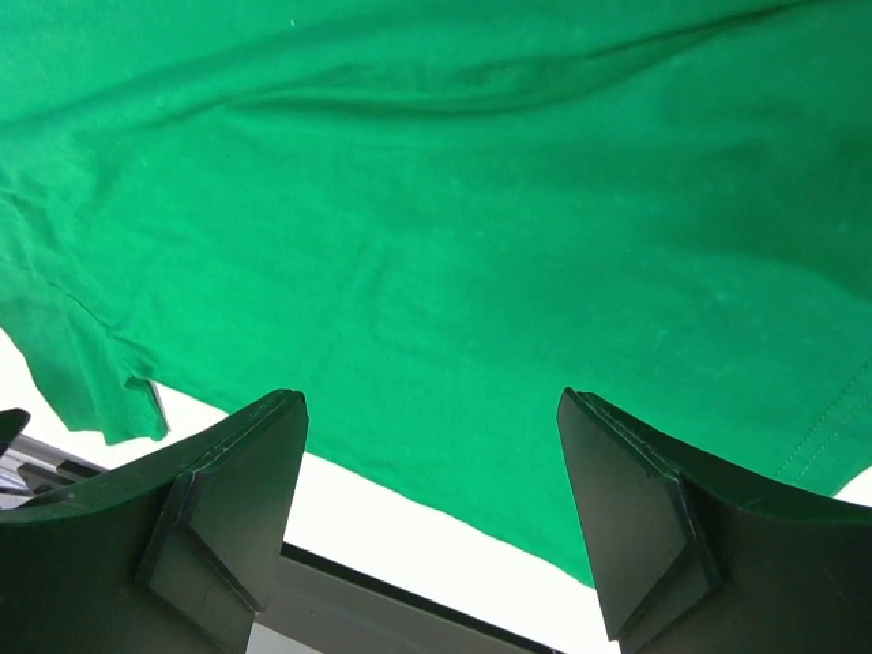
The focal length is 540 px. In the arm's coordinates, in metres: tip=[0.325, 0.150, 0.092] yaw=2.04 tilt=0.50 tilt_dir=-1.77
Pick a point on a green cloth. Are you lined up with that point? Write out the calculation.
Green cloth: at (436, 205)
Where the gripper would land: (510, 266)
Offset right in the picture ≈ -0.032 m
Offset up in the picture ≈ 0.021 m
Picture right, in the arm's axes = (cos(yaw), sin(yaw)) = (cos(2.04), sin(2.04)) = (-0.452, 0.892)
Picture up, in the arm's axes = (-sin(yaw), cos(yaw)) = (-0.892, -0.452)
Move = offset right × picture right + offset up × picture up = -0.032 × (-0.452, 0.892) + 0.021 × (-0.892, -0.452) = (-0.004, -0.038) m
Goal = tip + move = (0.325, 0.150) + (-0.004, -0.038) = (0.321, 0.112) m
Length of the move = √((-0.004)² + (-0.038)²) = 0.038 m
Lined up (within 0.02 m)? 0.038 ≥ 0.02, so no
